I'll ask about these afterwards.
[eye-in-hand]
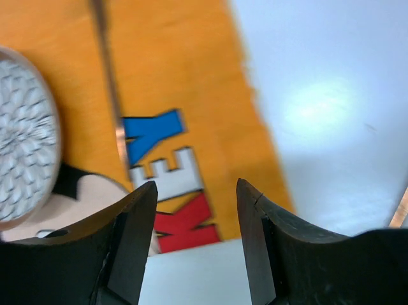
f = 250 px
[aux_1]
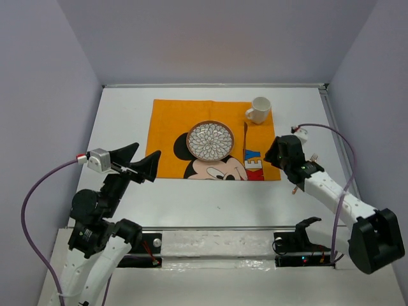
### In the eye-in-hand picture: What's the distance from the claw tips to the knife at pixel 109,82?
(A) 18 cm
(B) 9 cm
(A) 18 cm

